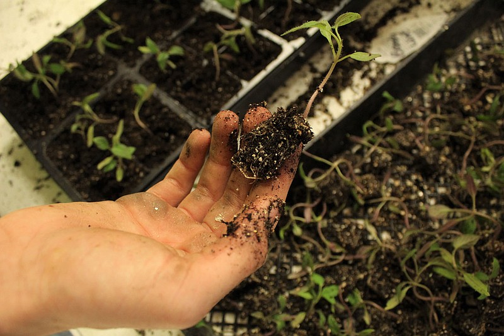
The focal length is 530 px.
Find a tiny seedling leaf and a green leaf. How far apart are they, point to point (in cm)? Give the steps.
Tiny seedling leaf: at (363, 56), depth ≈ 26.8 cm
Green leaf: at (310, 25), depth ≈ 26.4 cm
Gap across the image ≈ 3.1 cm
Depth gap = 26.8 − 26.4 = 0.4 cm
Total distance = √(gap across the image² + depth gap²) = √(3.1² + 0.4²) = 3.1 cm
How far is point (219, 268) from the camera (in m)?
0.24
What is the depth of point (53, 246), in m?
0.25
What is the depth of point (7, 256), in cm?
25.4
